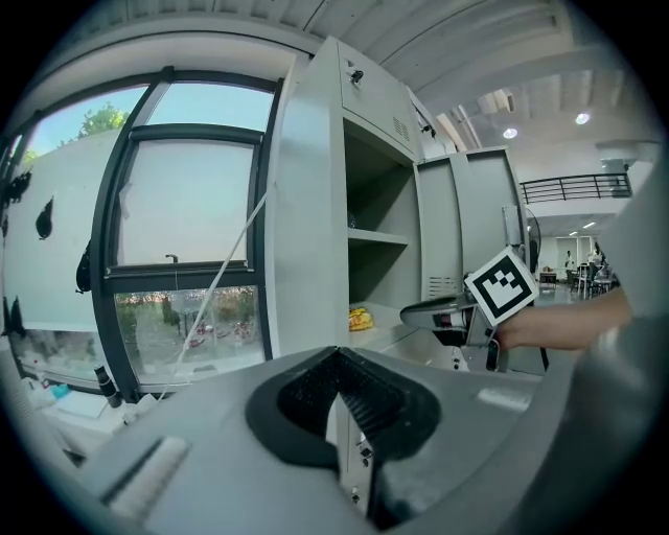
**If I'm looking through this camera, how far away is the point at x=297, y=249?**
335 mm

**If I'm looking through this camera, how far away is the point at x=363, y=178?**
494 mm

**If I'm looking through this camera, how far away is the point at x=360, y=146?**
313 mm

